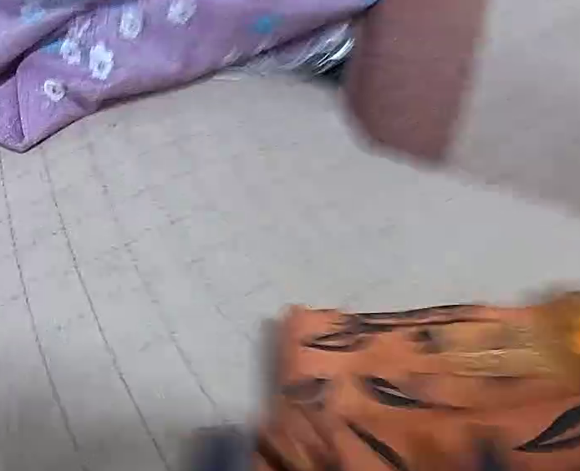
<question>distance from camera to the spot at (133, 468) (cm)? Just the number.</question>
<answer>19.9</answer>
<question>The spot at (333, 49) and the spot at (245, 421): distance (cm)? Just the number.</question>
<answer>40.2</answer>
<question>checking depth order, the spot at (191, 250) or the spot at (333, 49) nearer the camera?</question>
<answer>spot at (191, 250)</answer>
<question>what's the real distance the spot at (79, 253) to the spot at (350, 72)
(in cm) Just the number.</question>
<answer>33.3</answer>
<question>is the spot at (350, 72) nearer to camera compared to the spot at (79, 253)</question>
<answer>No</answer>
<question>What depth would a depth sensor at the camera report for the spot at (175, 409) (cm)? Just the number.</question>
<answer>22.6</answer>
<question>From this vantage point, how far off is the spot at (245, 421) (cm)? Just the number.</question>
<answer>22.7</answer>
